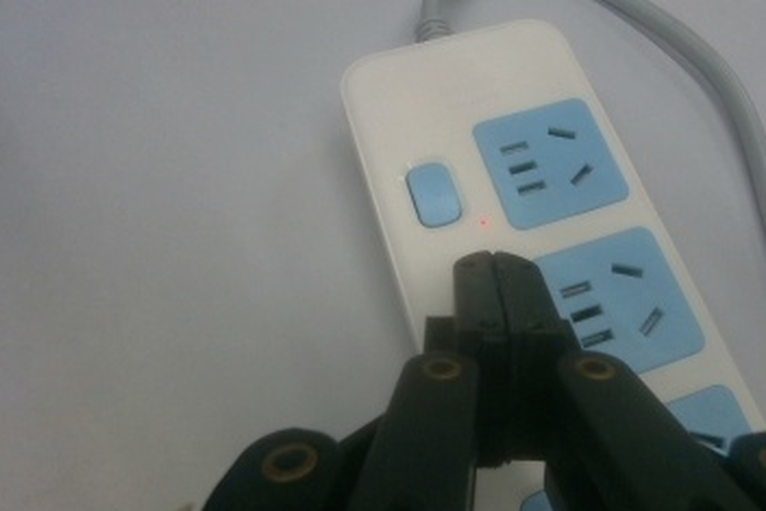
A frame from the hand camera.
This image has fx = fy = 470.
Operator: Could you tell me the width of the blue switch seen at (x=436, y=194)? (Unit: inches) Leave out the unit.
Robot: 0.4
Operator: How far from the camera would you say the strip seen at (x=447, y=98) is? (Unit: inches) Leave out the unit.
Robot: 5.3
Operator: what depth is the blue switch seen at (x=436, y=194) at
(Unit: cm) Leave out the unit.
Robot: 12.4
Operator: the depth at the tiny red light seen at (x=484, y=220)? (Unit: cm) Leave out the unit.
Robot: 12.2
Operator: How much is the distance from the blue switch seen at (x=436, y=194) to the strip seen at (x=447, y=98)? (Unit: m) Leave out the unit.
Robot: 0.031
